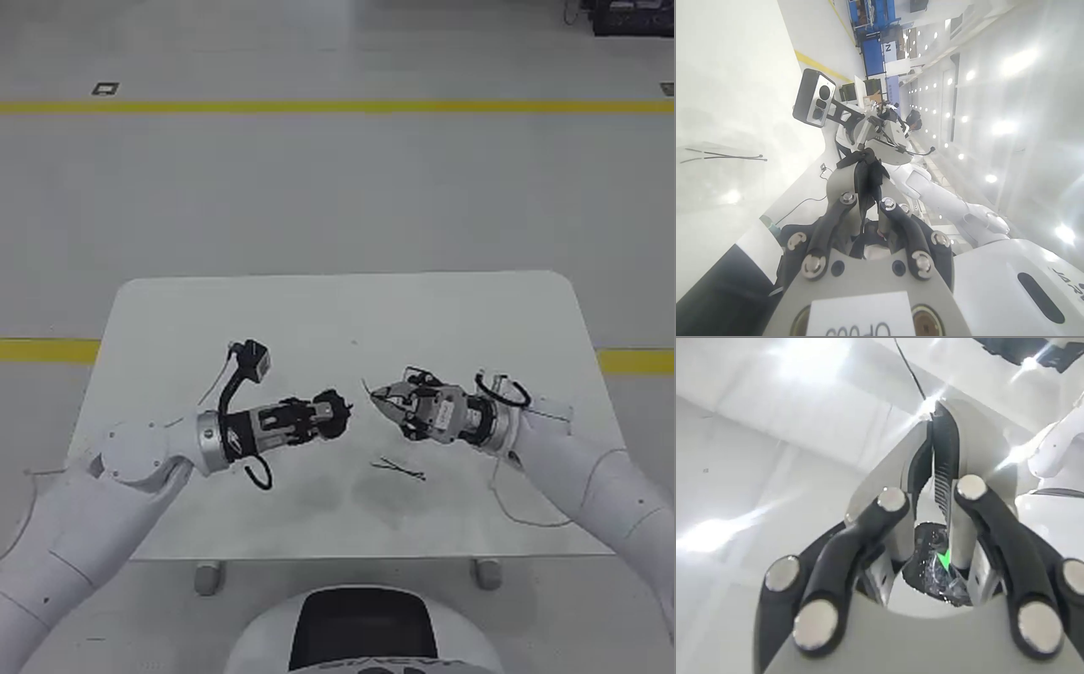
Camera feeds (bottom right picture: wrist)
(1) Point (840, 535) or point (702, 641), which one's closer?
Solution: point (840, 535)
(2) Estimate depth: point (818, 493). In feet, please. Leave out the unit.
Solution: 16.7
(3) Range to point (870, 458)? In feet, please. Leave out the unit.
Solution: 17.0
(4) Quick one: depth of point (694, 385)? In feet, please. Leave out the unit.
Solution: 15.3
(5) How far is point (736, 532) from me, looking through this camera? In feet, please. Leave out the unit.
Solution: 16.1
(6) Along the viewing direction, how far away is point (676, 549)? In feet, please. Leave out the unit.
Solution: 15.6
(7) Compute the norm of the vector from point (818, 493) to point (676, 549). In feet, please. Leave out the unit.
Solution: 6.0
